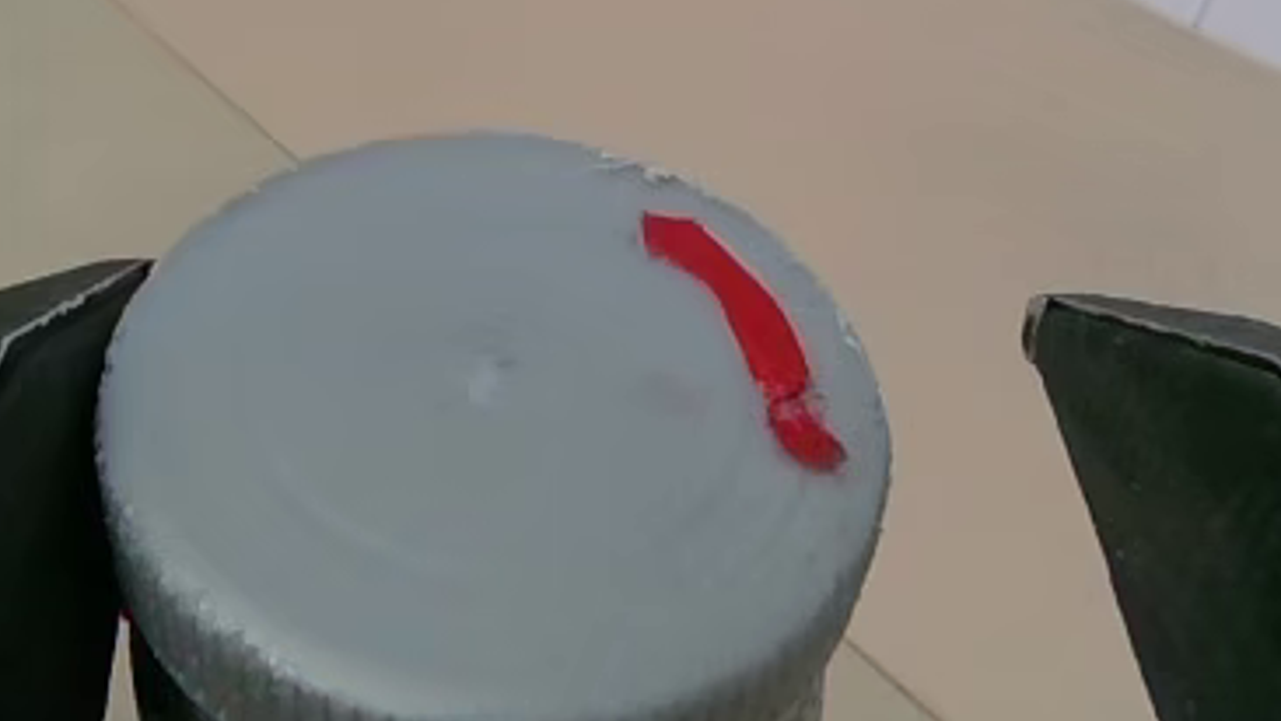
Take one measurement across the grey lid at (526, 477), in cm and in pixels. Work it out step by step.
True span ≈ 4.5 cm
Opposite edges: (103, 477), (887, 477)
Span in pixels = 887 - 103 = 784 px
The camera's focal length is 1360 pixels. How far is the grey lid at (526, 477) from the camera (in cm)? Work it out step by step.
Distance = focal length × true span / span in pixels = 1360 × 4.5 / 784 = 7.8 cm
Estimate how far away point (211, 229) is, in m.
0.09
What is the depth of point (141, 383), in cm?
7.6
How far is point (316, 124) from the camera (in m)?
0.44
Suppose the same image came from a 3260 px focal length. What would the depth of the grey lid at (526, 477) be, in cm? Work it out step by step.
Distance = focal length × true span / span in pixels = 3260 × 4.5 / 784 = 18.7 cm
